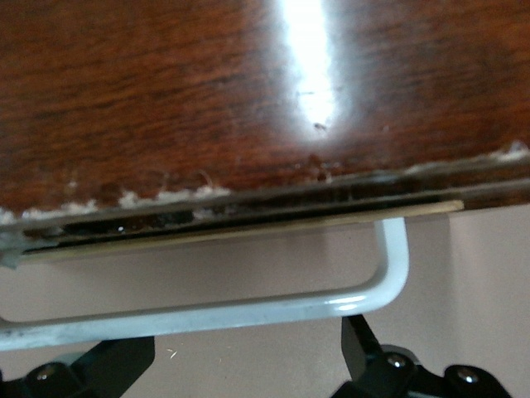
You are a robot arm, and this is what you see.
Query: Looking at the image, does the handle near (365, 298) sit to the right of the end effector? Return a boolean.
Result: True
